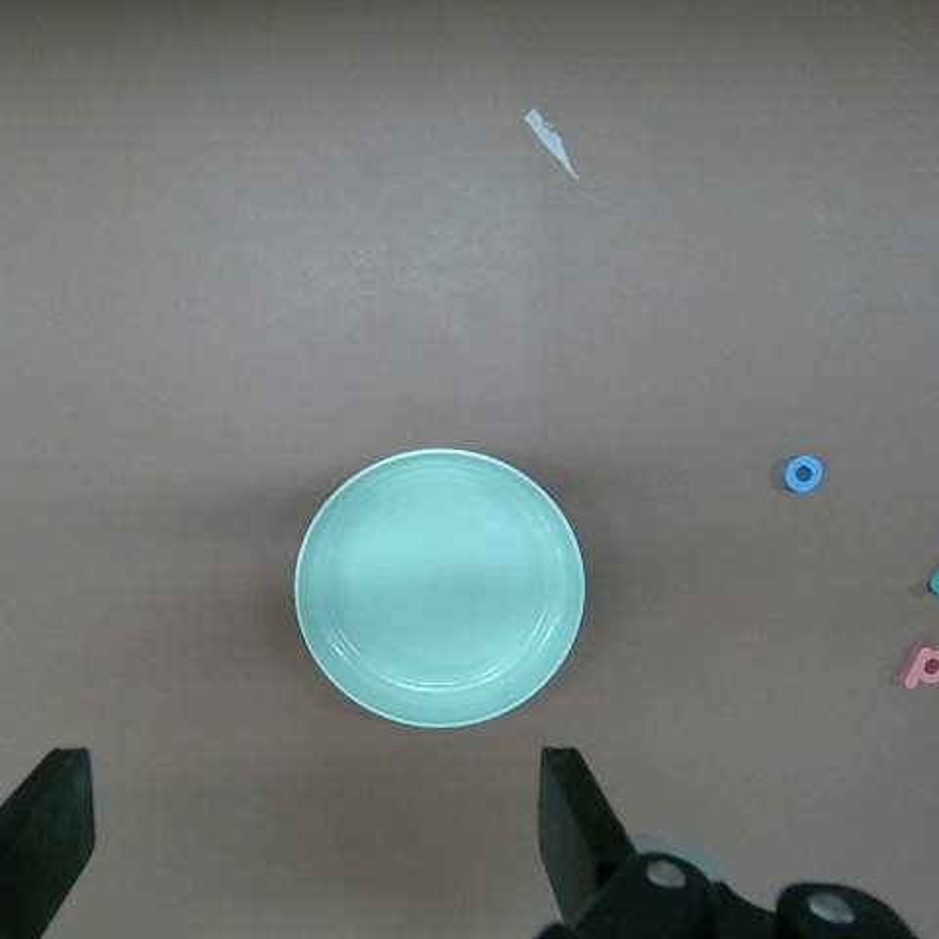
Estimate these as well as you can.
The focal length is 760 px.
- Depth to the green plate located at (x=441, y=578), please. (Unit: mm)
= 541
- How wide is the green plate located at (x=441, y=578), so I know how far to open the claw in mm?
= 197
